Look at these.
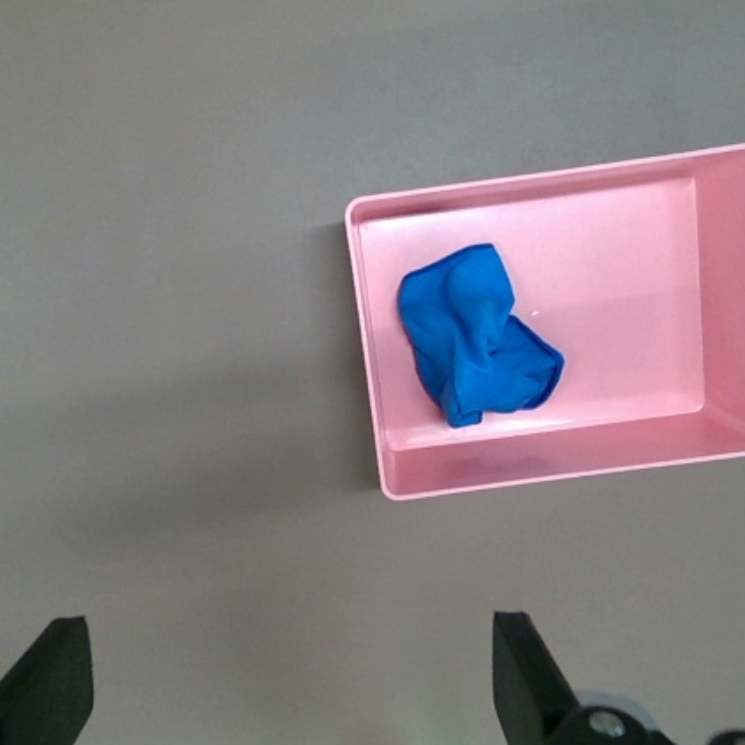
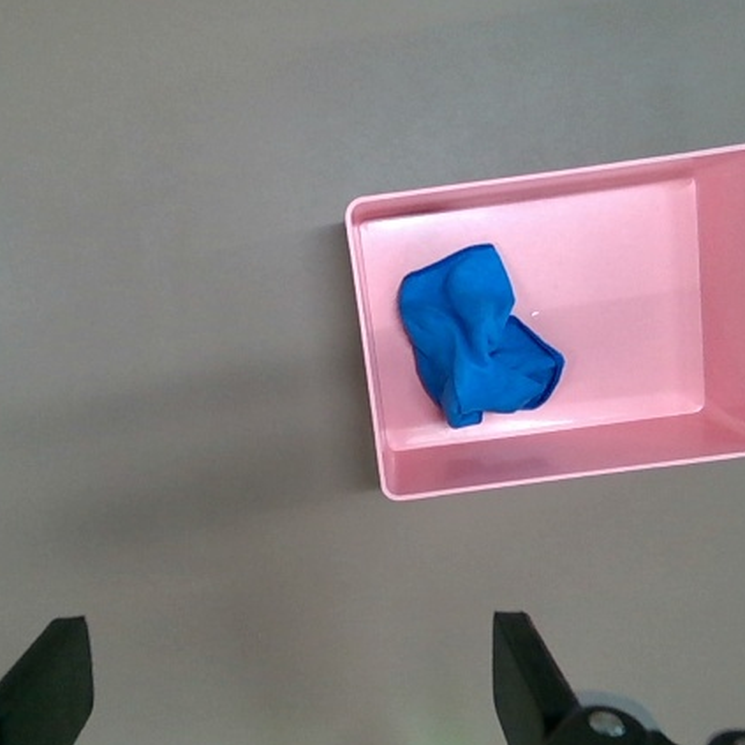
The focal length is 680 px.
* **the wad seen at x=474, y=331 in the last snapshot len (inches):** 5.8
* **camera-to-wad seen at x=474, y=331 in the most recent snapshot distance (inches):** 22.0
